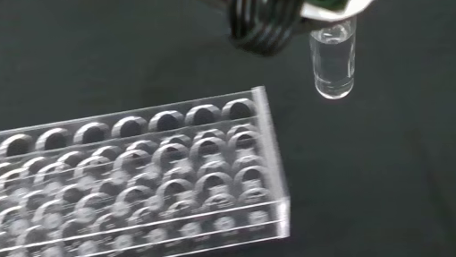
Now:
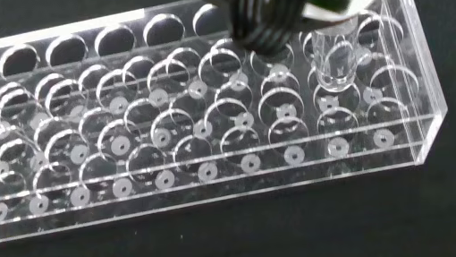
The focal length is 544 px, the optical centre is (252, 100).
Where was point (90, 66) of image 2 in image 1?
[35, 155]
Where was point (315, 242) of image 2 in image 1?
out of view
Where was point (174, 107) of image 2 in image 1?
[100, 189]
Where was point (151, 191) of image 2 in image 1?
[75, 256]
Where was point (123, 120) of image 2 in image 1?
[58, 199]
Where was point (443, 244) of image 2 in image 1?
out of view
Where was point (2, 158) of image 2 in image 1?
out of view
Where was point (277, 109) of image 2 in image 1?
[180, 193]
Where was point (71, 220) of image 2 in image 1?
out of view
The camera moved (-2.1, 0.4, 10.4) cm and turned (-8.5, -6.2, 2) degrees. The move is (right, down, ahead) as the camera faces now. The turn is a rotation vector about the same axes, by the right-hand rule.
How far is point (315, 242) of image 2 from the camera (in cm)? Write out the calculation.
Match in image 1: out of view, so can't triangulate
Depth ≈ 27.9 cm
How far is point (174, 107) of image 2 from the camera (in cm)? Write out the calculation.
Match in image 1: (100, 189)
Lens distortion: small
Corrected for the turn = (100, 189) rotated by (8.5, 6.2, -2) degrees = (165, 110)
Disparity in x = 165 - 174 = -9 px, too small to triangulate
Depth ≈ 30.9 cm
